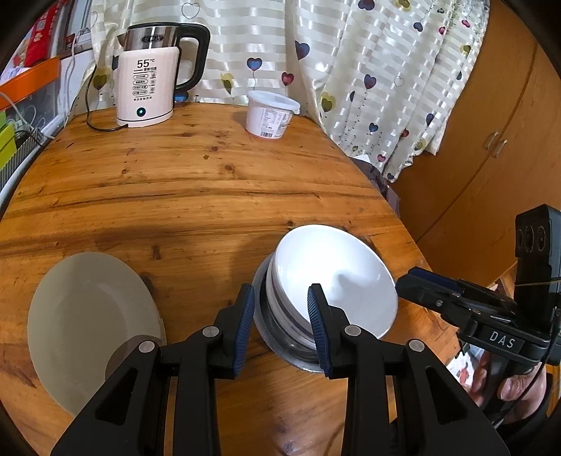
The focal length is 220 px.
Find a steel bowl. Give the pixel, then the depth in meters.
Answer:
(281,346), 0.142 meters

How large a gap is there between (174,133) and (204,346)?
0.428 m

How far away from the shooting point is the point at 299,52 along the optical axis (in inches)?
17.88

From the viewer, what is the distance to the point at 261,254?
24.8 centimetres

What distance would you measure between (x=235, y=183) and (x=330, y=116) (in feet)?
1.918

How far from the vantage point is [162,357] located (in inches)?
2.52

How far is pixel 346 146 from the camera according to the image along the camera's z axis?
893 mm

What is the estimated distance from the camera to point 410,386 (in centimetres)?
4.9

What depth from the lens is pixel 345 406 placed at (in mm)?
156

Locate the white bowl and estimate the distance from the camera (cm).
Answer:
(333, 277), 18.9 cm

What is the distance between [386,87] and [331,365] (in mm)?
985

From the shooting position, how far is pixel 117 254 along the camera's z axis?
7.36 inches

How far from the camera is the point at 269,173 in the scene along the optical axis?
1.171 feet

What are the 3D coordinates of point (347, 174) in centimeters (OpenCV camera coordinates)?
(15.1, -13.4, 44.7)

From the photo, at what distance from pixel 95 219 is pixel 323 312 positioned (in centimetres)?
27.9

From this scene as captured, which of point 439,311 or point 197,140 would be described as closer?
point 439,311

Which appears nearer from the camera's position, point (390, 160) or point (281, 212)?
point (281, 212)

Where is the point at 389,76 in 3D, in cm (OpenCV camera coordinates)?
(45.1, -64.7, 61.7)

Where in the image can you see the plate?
(91, 326)
